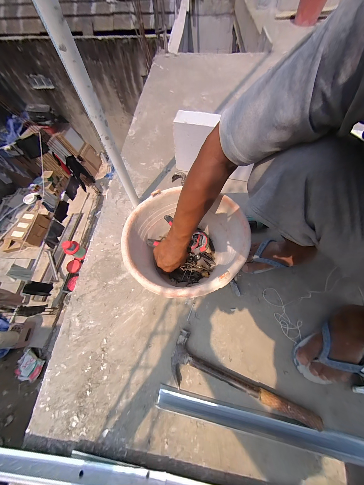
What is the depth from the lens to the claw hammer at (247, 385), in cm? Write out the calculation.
Opposite edges: (178, 337), (321, 430)
Real span parallel to the image plane ~ 39.7 cm
Span in the image = sqrt((321 - 178)**2 + (430 - 337)**2) = 171 px
Focal length ~ 160 px
Depth = focal length * real span / span in the image = 160 * 39.7 / 171 = 37.1 cm
